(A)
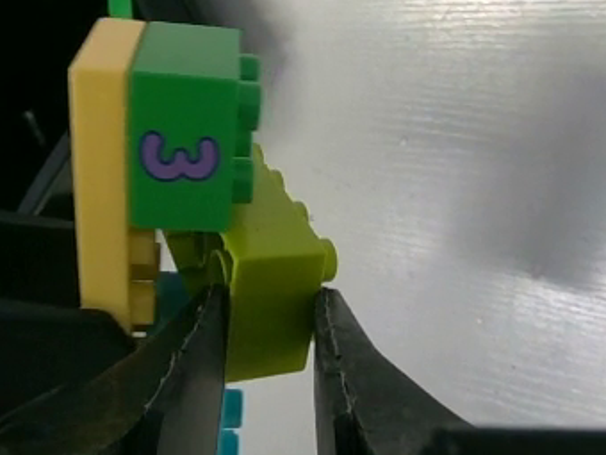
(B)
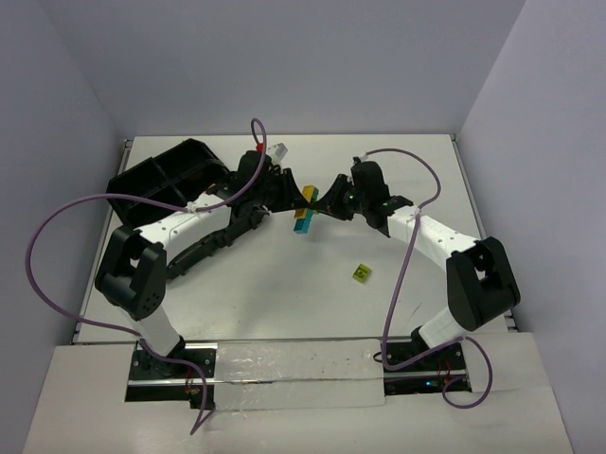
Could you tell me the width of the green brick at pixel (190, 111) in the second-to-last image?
Best guess: 2.3 cm.

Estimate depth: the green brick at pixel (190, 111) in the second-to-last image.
Maybe 12.6 cm.

